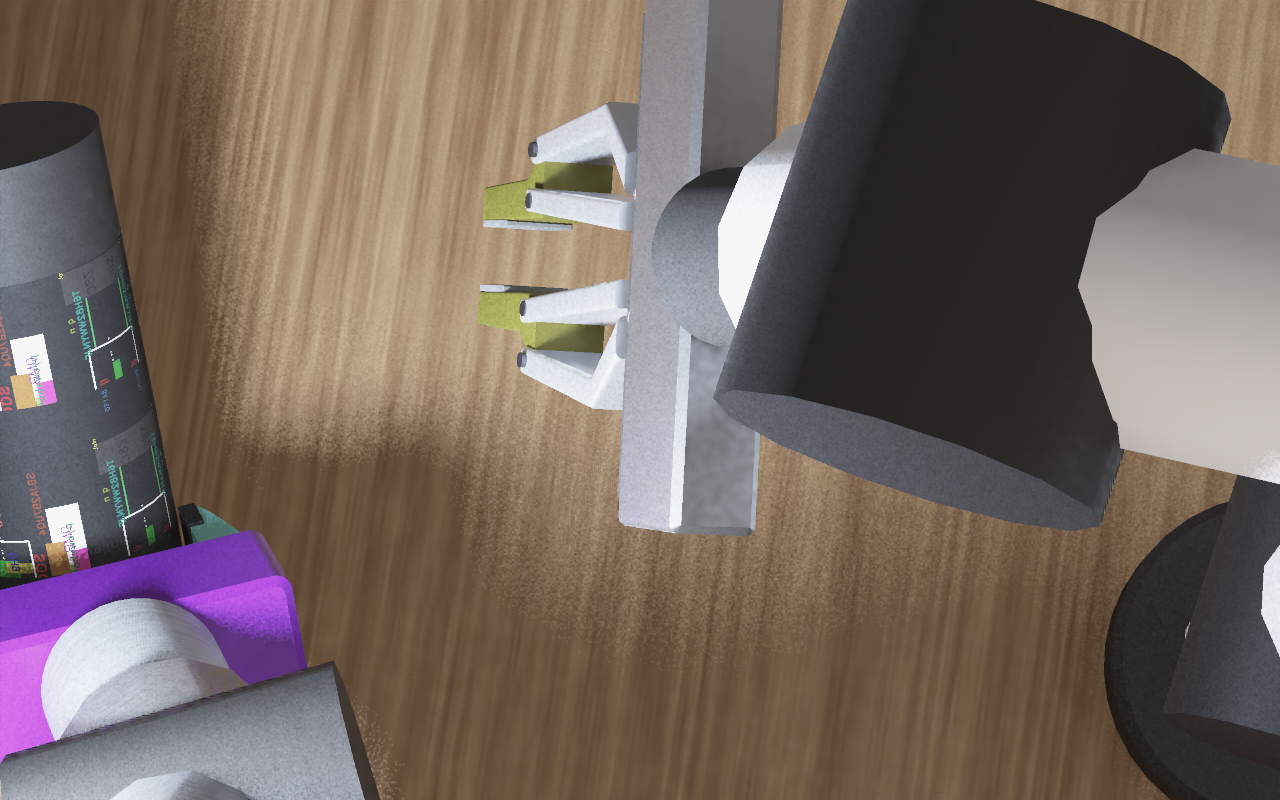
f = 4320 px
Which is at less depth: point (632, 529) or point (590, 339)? point (590, 339)
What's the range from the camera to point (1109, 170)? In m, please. ~0.98 meters
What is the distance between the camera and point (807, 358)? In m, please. ~0.98 meters
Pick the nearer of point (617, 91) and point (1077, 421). point (1077, 421)
